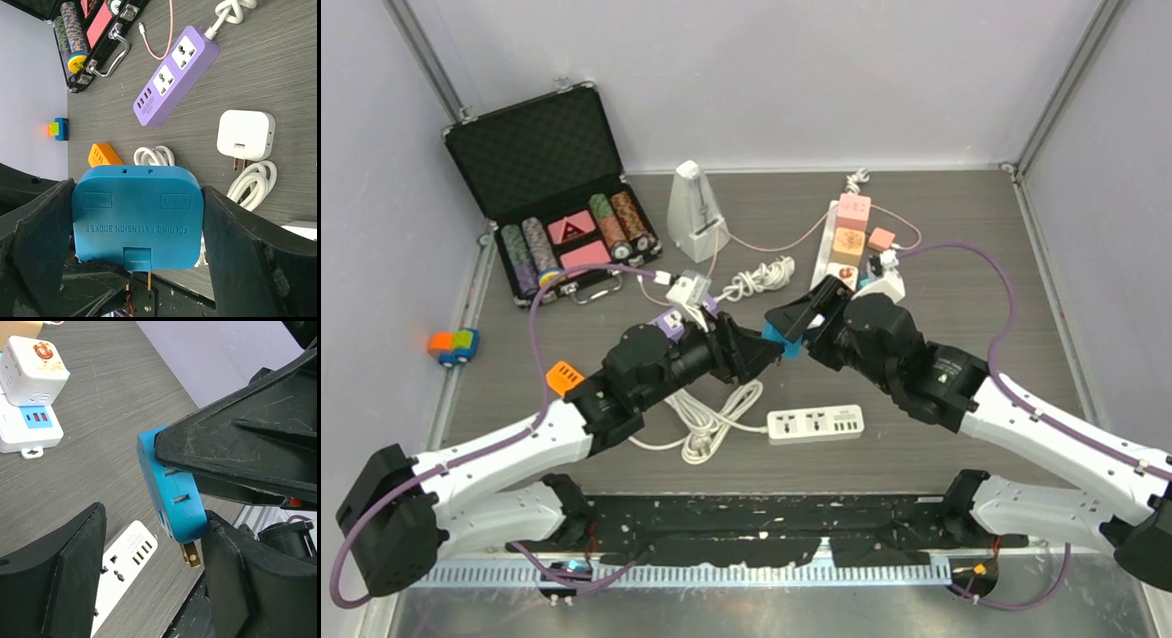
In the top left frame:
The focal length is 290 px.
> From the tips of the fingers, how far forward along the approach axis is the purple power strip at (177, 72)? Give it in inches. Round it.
roughly 10 in
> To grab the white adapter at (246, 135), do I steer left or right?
right
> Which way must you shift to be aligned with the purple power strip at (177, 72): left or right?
right
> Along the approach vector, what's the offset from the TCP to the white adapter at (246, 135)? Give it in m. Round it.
roughly 0.15 m
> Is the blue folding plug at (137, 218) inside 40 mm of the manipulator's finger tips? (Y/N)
Y
